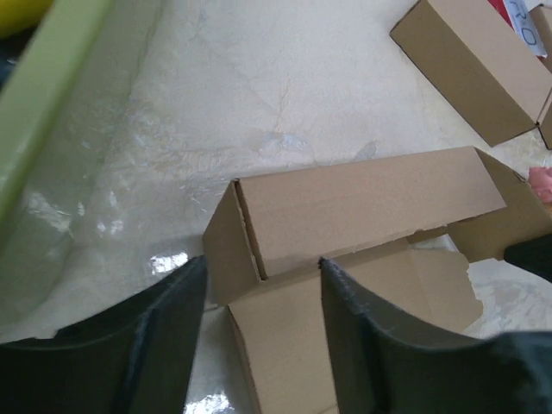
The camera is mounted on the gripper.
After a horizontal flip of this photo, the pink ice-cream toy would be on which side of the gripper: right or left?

left

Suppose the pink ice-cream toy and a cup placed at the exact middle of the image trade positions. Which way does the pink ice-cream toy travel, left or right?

left

